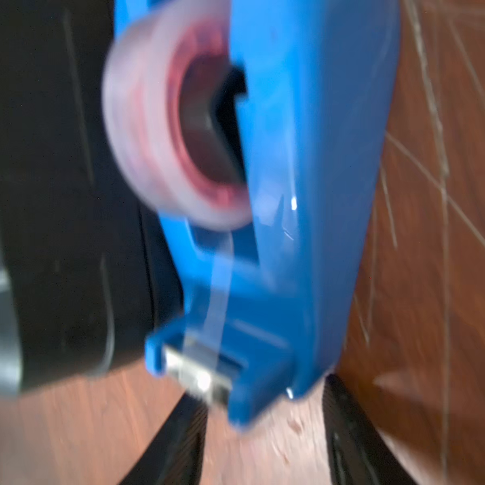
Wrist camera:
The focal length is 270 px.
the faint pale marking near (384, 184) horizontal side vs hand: right
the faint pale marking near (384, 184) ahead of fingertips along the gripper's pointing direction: 1.6cm
